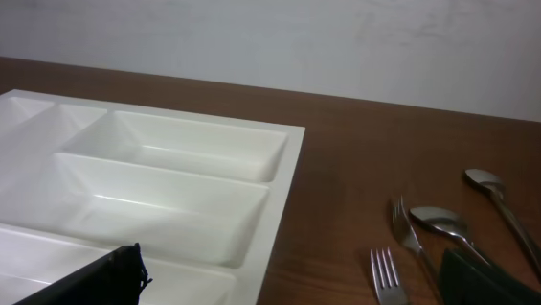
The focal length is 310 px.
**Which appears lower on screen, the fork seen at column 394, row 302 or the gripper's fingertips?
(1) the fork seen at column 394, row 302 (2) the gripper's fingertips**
1

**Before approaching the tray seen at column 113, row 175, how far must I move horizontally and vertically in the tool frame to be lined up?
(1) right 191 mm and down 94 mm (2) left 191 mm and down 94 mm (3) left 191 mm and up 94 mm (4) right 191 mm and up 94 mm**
2

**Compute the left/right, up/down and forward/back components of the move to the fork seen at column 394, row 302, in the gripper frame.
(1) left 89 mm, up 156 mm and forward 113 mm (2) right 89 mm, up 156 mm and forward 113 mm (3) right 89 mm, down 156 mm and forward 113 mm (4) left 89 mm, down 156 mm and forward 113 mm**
3

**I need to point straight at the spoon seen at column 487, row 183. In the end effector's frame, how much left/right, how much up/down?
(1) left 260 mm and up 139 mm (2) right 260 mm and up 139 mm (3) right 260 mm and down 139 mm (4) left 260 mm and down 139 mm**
3

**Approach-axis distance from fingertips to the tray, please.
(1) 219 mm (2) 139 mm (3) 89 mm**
1

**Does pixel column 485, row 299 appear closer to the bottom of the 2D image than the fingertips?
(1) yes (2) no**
1

